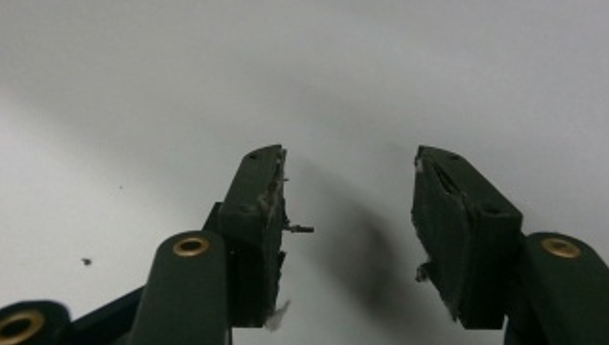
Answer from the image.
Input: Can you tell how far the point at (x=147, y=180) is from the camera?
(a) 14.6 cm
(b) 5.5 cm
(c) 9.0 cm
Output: a
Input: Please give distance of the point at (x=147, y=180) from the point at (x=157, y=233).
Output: 2.0 cm
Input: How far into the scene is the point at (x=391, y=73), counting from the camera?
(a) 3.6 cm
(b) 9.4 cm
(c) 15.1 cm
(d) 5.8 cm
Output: c
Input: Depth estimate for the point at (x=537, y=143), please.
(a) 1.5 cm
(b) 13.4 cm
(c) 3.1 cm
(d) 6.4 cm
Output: b
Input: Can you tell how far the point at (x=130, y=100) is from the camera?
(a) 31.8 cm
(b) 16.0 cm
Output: b
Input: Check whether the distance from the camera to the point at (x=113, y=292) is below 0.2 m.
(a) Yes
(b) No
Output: a
